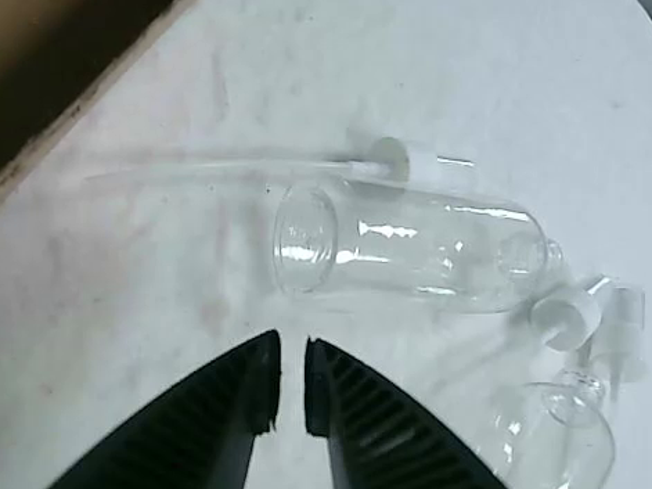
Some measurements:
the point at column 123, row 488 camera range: 8.7 cm
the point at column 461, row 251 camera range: 25.0 cm
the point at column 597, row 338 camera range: 28.0 cm
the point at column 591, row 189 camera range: 32.2 cm
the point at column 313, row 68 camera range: 23.1 cm
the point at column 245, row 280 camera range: 19.1 cm
